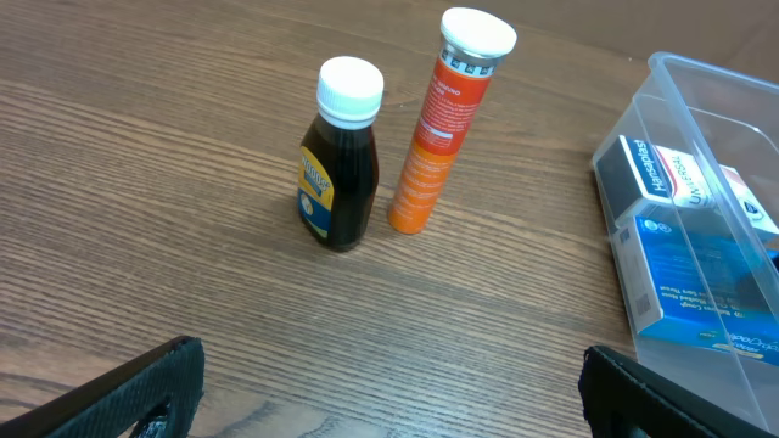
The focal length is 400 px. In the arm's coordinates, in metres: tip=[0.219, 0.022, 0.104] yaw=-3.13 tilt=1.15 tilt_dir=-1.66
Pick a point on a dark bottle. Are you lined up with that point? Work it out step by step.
Dark bottle: pixel (338, 163)
Spot straight below the gripper: below the picture
Offset right in the picture ≈ -0.017 m
Offset up in the picture ≈ 0.113 m
Picture right, in the arm's axes = (cos(yaw), sin(yaw)) = (cos(-3.13), sin(-3.13)) = (-1.000, -0.012)
Picture up, in the arm's axes = (-sin(yaw), cos(yaw)) = (0.012, -1.000)
Move = offset right · picture right + offset up · picture up = -0.017 · (-1.000, -0.012) + 0.113 · (0.012, -1.000) = (0.018, -0.113) m
New position = tip + move = (0.219, 0.022) + (0.018, -0.113) = (0.237, -0.091) m
Length of the move = √(0.018² + (-0.113)²) = 0.114 m
Lined up (within 0.02 m)? 0.114 ≥ 0.02, so no
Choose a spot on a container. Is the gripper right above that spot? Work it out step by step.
Container: pixel (701, 299)
Spot straight below the gripper: below the picture
Offset right in the picture ≈ 0.206 m
Offset up in the picture ≈ 0.077 m
Picture right, in the arm's axes = (cos(yaw), sin(yaw)) = (cos(-3.13), sin(-3.13)) = (-1.000, -0.012)
Picture up, in the arm's axes = (-sin(yaw), cos(yaw)) = (0.012, -1.000)
Move = offset right · picture right + offset up · picture up = 0.206 · (-1.000, -0.012) + 0.077 · (0.012, -1.000) = (-0.205, -0.079) m
New position = tip + move = (0.219, 0.022) + (-0.205, -0.079) = (0.014, -0.057) m
Length of the move = √((-0.205)² + (-0.079)²) = 0.220 m
Lined up (within 0.02 m)? 0.220 ≥ 0.02, so no
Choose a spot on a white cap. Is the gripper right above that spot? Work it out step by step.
White cap: pixel (349, 89)
Spot straight below the gripper: below the picture
Offset right in the picture ≈ -0.017 m
Offset up in the picture ≈ 0.119 m
Picture right, in the arm's axes = (cos(yaw), sin(yaw)) = (cos(-3.13), sin(-3.13)) = (-1.000, -0.012)
Picture up, in the arm's axes = (-sin(yaw), cos(yaw)) = (0.012, -1.000)
Move = offset right · picture right + offset up · picture up = -0.017 · (-1.000, -0.012) + 0.119 · (0.012, -1.000) = (0.018, -0.119) m
New position = tip + move = (0.219, 0.022) + (0.018, -0.119) = (0.237, -0.097) m
Length of the move = √(0.018² + (-0.119)²) = 0.120 m
Lined up (within 0.02 m)? 0.120 ≥ 0.02, so no
